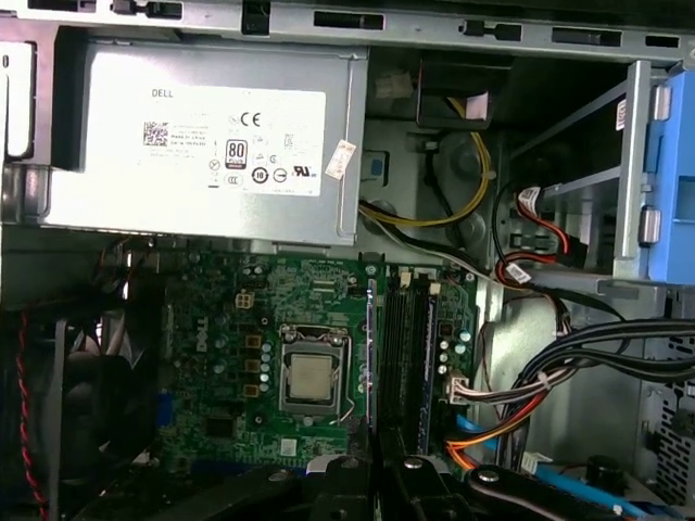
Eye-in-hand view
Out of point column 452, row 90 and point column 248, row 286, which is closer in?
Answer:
Point column 452, row 90
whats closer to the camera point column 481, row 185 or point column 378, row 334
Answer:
Point column 481, row 185
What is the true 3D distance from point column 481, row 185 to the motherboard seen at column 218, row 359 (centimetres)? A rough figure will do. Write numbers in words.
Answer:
Twenty-two centimetres
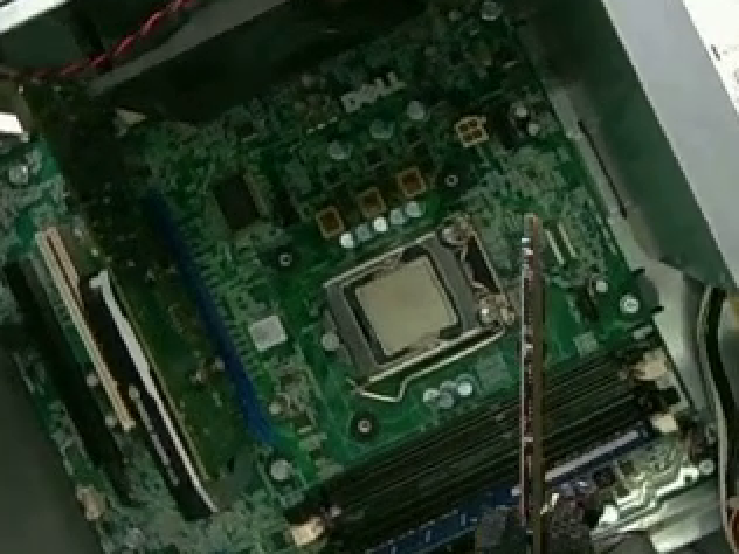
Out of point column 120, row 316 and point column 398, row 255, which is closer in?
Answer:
Point column 120, row 316
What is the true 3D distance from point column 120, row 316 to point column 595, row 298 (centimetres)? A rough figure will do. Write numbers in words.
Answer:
Eighteen centimetres
